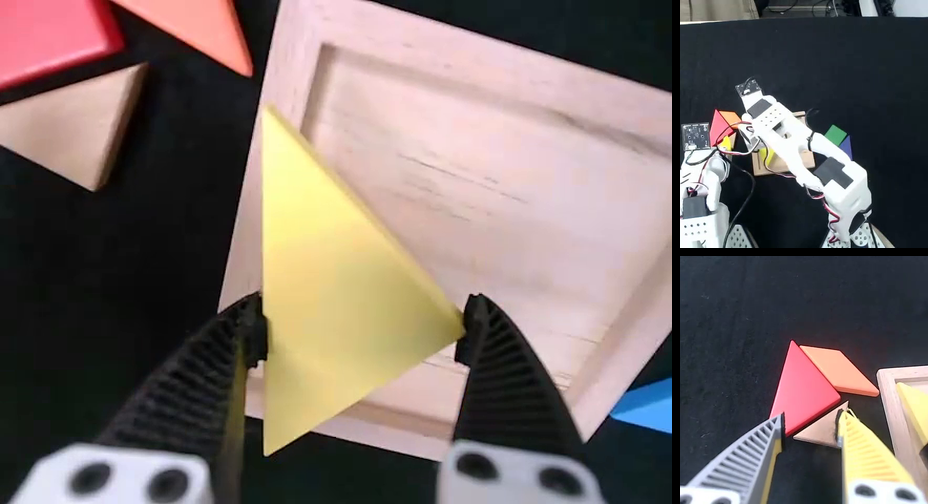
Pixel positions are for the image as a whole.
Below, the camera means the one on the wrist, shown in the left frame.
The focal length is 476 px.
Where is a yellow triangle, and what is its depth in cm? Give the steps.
Location: (337, 304)
Opposite edges: (261, 281), (429, 279)
Span in pixels = √((429 - 261)² + (281 - 279)²) = 168 px
Real span ≈ 4.0 cm
Distance = focal length · real span / span in pixels = 476 · 4.0 / 168 = 11.3 cm
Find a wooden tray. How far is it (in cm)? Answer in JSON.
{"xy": [503, 178], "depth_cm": 12.1}
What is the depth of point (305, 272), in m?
0.112
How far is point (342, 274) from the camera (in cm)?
11.1
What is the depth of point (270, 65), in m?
0.108
